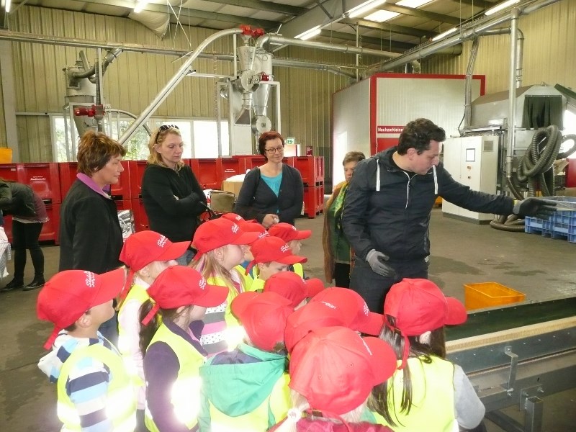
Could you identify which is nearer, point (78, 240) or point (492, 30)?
point (78, 240)

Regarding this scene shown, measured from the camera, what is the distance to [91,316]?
4.51 feet

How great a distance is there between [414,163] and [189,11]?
10.6 metres

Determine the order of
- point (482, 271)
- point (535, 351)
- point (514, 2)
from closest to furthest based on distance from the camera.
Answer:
point (535, 351) → point (482, 271) → point (514, 2)

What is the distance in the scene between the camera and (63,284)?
1.33 metres

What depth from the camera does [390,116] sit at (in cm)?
1066

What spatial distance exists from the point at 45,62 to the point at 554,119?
441 inches

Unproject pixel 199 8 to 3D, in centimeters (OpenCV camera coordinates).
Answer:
(-227, -531, 1104)

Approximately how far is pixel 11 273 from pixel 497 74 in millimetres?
11640

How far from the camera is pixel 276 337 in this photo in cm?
121

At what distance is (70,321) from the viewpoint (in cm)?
132

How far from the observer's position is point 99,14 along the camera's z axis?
1103cm

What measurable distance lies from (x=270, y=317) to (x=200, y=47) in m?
8.07

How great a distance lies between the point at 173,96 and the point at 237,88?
4982 millimetres

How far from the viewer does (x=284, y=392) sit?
44.3 inches

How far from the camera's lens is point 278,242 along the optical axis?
84.2 inches

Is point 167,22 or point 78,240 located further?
point 167,22

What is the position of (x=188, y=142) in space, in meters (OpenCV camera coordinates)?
(-2.85, -2.11, 12.34)

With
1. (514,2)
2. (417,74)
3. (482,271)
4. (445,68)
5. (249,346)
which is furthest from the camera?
(445,68)

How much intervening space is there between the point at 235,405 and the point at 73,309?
0.58m

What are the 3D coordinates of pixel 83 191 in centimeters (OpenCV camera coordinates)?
(-89, -11, 189)

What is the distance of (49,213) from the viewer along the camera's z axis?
6891mm

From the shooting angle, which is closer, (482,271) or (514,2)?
(482,271)
